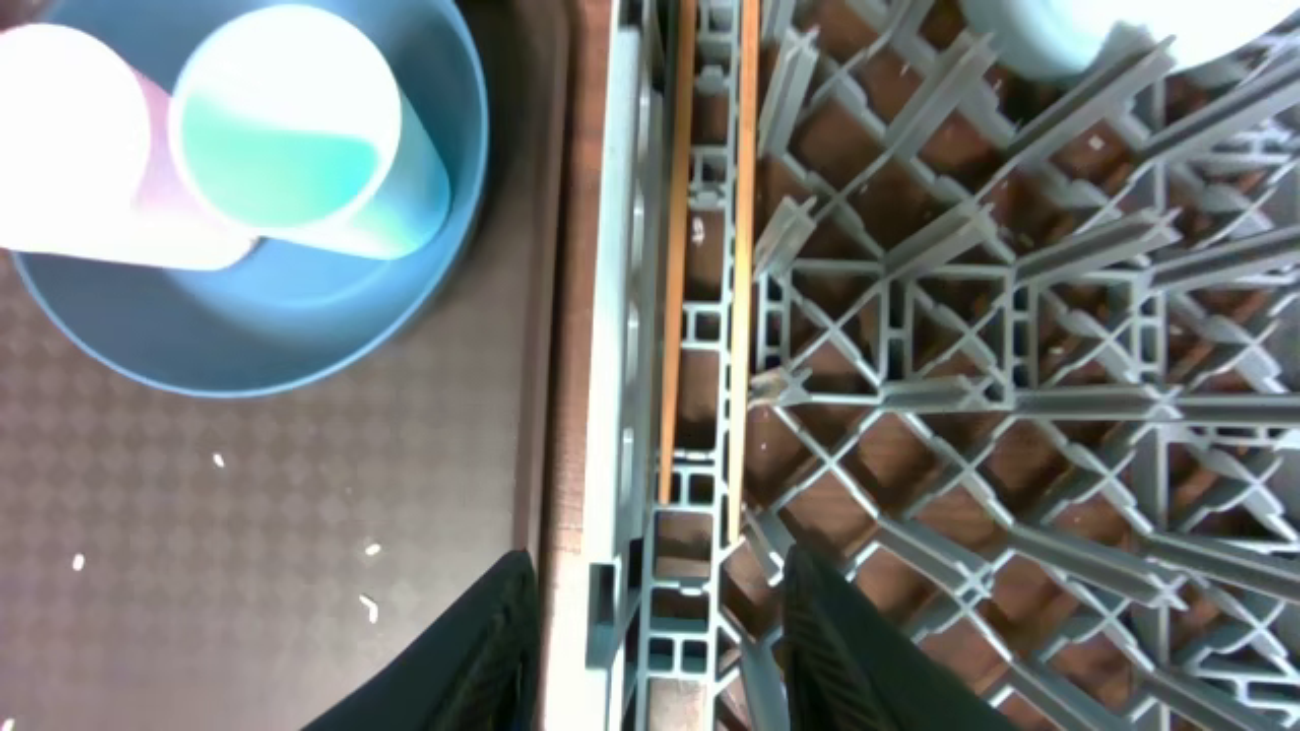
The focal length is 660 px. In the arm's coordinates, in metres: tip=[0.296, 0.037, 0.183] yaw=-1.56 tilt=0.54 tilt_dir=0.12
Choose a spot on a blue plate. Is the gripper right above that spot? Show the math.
Blue plate: at (240, 331)
Going straight down, the gripper lands at: (672, 495)
Offset right in the picture ≈ -0.194 m
Offset up in the picture ≈ 0.068 m
Picture right, in the arm's axes = (cos(yaw), sin(yaw)) = (cos(-1.56), sin(-1.56)) = (0.011, -1.000)
Picture up, in the arm's axes = (-sin(yaw), cos(yaw)) = (1.000, 0.011)
Move = offset right × picture right + offset up × picture up = -0.194 × (0.011, -1.000) + 0.068 × (1.000, 0.011) = (0.066, 0.195) m
Target = tip + move = (0.296, 0.037) + (0.066, 0.195) = (0.362, 0.232) m
Distance to move = √(0.066² + 0.195²) = 0.206 m
Lined up (within 0.02 m)? 0.206 ≥ 0.02, so no
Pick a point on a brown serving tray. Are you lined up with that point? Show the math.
Brown serving tray: at (218, 500)
Going straight down, the gripper lands at: (672, 495)
Offset right in the picture ≈ -0.206 m
Offset up in the picture ≈ -0.008 m
Picture right, in the arm's axes = (cos(yaw), sin(yaw)) = (cos(-1.56), sin(-1.56)) = (0.011, -1.000)
Picture up, in the arm's axes = (-sin(yaw), cos(yaw)) = (1.000, 0.011)
Move = offset right × picture right + offset up × picture up = -0.206 × (0.011, -1.000) + (-0.008) × (1.000, 0.011) = (-0.010, 0.206) m
Target = tip + move = (0.296, 0.037) + (-0.010, 0.206) = (0.286, 0.243) m
Distance to move = √((-0.010)² + 0.206²) = 0.206 m
Lined up (within 0.02 m)? 0.206 ≥ 0.02, so no
